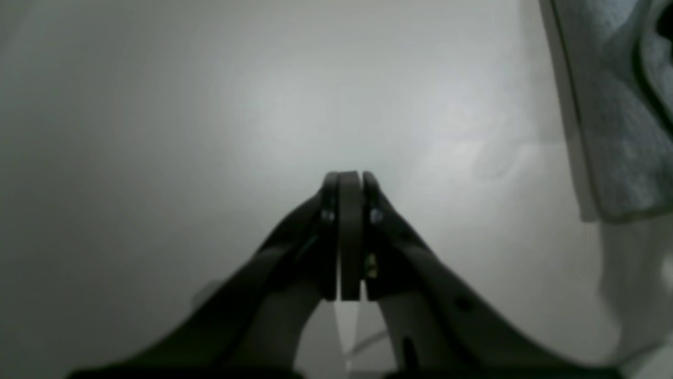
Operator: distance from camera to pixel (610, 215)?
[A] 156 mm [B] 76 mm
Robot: [A]
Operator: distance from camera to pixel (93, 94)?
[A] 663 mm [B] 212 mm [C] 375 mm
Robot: [B]
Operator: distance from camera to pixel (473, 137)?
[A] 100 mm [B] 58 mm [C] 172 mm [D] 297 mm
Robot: [C]
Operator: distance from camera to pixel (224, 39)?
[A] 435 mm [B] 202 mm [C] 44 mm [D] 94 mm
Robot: [B]
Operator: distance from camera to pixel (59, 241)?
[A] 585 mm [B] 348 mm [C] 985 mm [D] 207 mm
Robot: [D]
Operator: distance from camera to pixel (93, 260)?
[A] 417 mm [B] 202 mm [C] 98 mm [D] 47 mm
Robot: [B]
